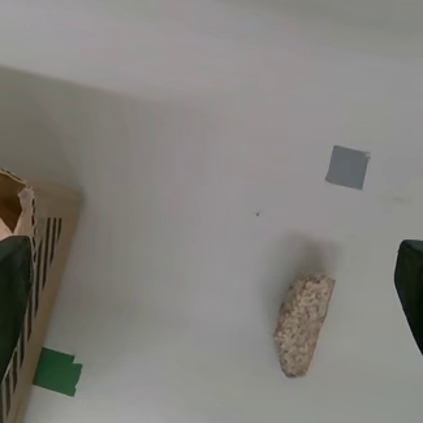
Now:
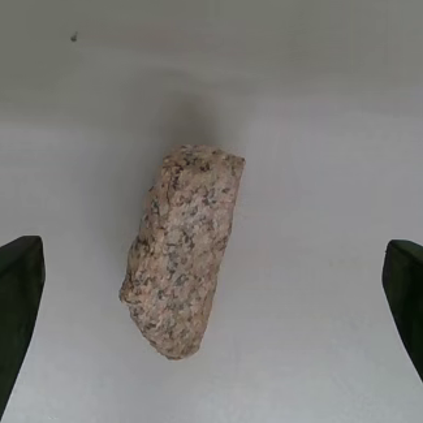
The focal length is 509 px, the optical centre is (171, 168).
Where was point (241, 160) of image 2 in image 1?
[333, 281]
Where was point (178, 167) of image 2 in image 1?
[306, 280]
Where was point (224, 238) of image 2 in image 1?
[323, 316]
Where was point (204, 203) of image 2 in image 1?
[316, 298]
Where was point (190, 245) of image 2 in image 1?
[308, 316]
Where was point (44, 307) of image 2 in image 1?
[227, 343]
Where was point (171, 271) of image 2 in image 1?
[298, 326]
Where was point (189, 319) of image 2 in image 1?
[303, 354]
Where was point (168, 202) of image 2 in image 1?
[300, 294]
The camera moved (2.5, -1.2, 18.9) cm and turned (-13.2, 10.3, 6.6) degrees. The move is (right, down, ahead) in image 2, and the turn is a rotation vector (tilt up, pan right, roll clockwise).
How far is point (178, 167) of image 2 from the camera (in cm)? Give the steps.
Match in image 1: (306, 280)
Lens distortion: small
With the camera's turn undone = (306, 280) rotated by (13.2, -10.3, -6.6) degrees = (214, 149)
Shift in x = 214 − 178 = 36 px
Pixels from centre = 214 − 171 = 43 px
Depth = (focal length × move right − pixels from centre × move ahead) / shift = (509 × 2.5 − 43 × 18.9) / 36 = (1272.5 − 812.7) / 36 = 459.8 / 36 = 12.8 cm
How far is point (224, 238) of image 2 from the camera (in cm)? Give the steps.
Match in image 1: (323, 316)
Lens distortion: small
With the camera's turn undone = (323, 316) rotated by (13.2, -10.3, -6.6) degrees = (232, 180)
Shift in y = 180 − 238 = -58 px
Pixels from centre = 180 − 168 = 12 px
Depth = (focal length × move down − pixels from centre × move ahead) / shift = (509 × (-1.2) − 12 × 18.9) / (-58) = (-610.8 − 226.8) / (-58) = -837.6 / (-58) = 14.4 cm
